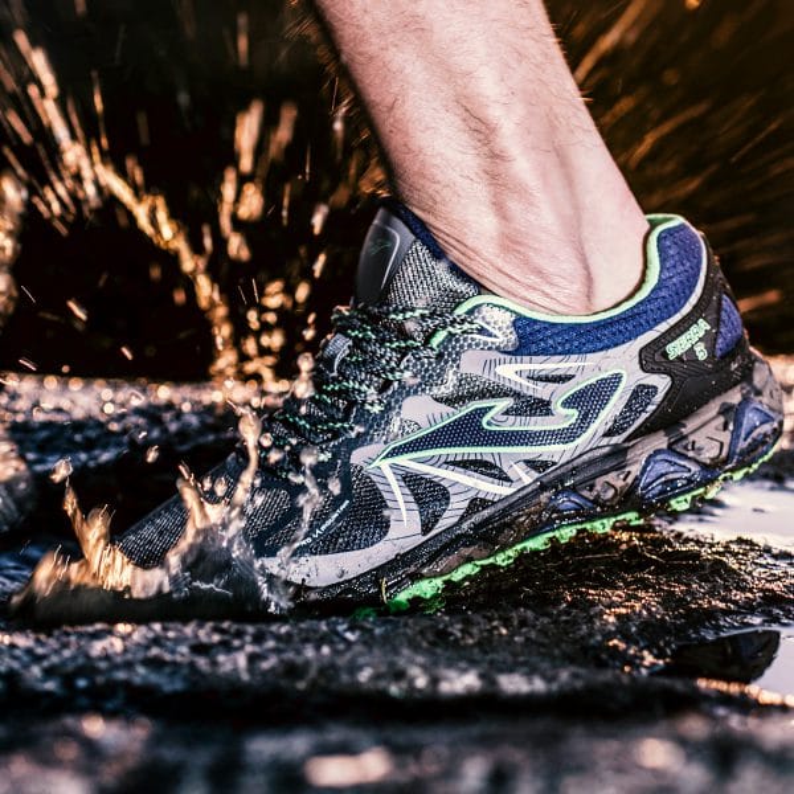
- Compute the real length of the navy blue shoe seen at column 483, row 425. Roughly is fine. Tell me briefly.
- Looks like 11 inches.
